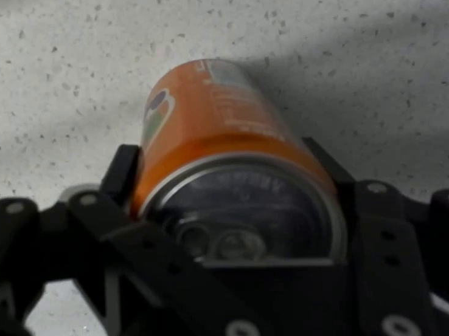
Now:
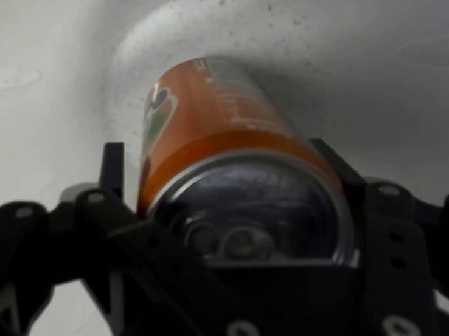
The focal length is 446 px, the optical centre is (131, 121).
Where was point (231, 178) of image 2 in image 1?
moved
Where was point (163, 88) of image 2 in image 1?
moved
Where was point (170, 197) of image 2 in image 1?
moved
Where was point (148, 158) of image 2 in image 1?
moved
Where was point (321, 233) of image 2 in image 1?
on the gripper
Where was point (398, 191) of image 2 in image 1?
on the gripper
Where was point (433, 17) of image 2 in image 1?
out of view
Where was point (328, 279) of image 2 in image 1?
on the gripper
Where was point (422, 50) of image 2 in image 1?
out of view
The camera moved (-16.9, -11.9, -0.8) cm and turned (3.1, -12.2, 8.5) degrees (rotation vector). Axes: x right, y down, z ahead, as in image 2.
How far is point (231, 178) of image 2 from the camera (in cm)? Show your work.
In image 1: it moved, so can't triangulate
Estimated depth ≈ 11.4 cm
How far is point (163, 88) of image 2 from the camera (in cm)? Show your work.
In image 1: it moved, so can't triangulate
Estimated depth ≈ 17.3 cm
